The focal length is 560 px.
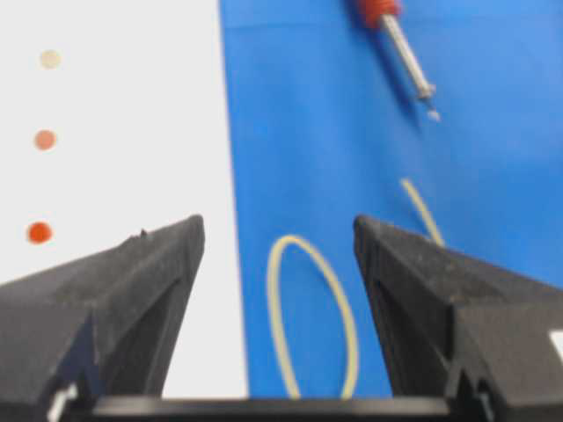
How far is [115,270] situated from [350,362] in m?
0.255

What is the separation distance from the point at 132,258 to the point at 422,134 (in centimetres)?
31.9

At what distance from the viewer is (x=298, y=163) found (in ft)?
1.240

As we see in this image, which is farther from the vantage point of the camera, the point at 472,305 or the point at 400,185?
the point at 400,185

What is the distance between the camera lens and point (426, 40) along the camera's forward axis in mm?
422

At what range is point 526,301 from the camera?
8.1 centimetres

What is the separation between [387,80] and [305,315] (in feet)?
0.598

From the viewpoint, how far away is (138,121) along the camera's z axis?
14.80 inches

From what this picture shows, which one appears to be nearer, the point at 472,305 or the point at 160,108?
the point at 472,305

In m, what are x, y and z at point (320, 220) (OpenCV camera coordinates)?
(0.032, 0.008, 0.363)

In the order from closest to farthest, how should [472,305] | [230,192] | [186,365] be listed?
[472,305] → [186,365] → [230,192]

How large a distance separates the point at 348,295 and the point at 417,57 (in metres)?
0.190

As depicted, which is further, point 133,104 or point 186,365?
point 133,104

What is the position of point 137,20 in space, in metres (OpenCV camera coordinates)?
(-0.098, -0.137, 0.409)

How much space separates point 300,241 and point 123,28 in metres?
0.203

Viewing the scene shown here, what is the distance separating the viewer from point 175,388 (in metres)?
0.315

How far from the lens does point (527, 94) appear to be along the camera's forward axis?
40.9 centimetres

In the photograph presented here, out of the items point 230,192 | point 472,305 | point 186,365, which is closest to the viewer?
point 472,305

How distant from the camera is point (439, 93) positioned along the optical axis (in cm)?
40.3

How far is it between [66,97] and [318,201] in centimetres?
18.1

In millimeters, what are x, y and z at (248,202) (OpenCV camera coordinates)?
(-15, -3, 365)

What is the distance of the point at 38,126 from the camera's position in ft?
1.168

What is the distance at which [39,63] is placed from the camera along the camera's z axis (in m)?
0.382
